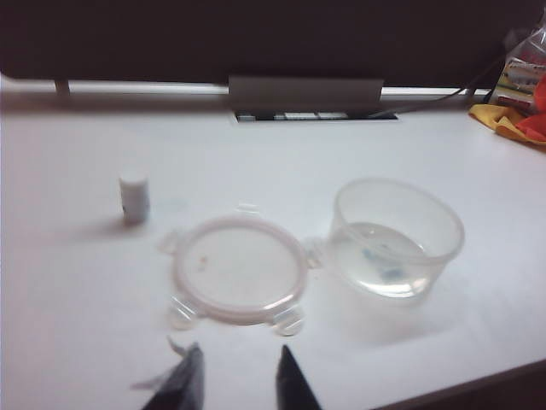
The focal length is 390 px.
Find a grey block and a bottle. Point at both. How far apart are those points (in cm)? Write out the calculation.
Grey block: pixel (304, 90), depth ~ 85.7 cm
Bottle: pixel (133, 196), depth ~ 47.5 cm
Difference across the image ~ 33.8 cm
Depth difference = 85.7 - 47.5 = 38.2 cm
Total distance = sqrt(difference across the image**2 + depth difference**2) = sqrt(33.8**2 + 38.2**2) = 51.0 cm
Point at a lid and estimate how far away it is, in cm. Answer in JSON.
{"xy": [240, 269], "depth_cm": 45.6}
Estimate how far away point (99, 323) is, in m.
0.378
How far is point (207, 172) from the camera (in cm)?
61.4
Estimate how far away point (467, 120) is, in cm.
93.0
